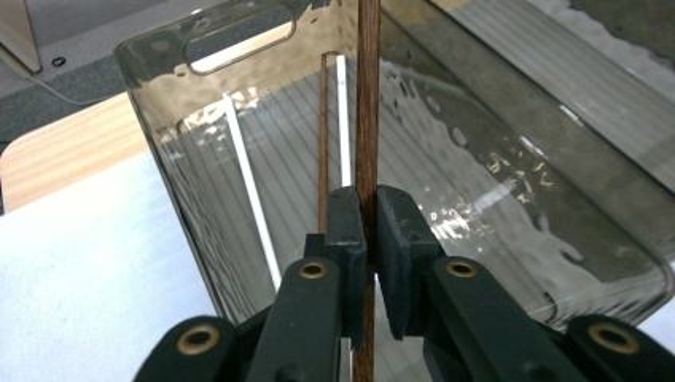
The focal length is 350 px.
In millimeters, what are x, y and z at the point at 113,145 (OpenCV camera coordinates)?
(-187, -38, 287)

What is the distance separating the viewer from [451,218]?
221 mm

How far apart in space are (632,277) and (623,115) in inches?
6.83

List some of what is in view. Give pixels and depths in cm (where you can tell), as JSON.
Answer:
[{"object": "bin", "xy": [198, 207]}, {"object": "chopstick", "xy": [366, 102], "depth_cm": 8.7}]

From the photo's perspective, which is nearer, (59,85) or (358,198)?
(358,198)

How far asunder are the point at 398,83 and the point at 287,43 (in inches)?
3.86

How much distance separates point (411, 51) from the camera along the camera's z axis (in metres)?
0.20

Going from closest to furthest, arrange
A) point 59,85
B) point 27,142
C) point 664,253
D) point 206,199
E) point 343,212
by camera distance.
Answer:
point 343,212 < point 664,253 < point 206,199 < point 27,142 < point 59,85

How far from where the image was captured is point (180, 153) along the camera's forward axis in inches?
9.38

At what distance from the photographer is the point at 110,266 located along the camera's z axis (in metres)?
0.22

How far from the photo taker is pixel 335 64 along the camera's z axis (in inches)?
11.38

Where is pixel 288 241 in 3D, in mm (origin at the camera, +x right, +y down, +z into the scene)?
(-31, 31, 219)

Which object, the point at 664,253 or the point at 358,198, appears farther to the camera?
the point at 664,253

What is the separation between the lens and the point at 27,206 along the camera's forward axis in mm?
246

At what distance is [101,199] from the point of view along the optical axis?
245mm

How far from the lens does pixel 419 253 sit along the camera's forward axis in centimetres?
7.2

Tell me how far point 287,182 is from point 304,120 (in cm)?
5.5

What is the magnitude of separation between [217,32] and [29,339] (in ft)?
0.73
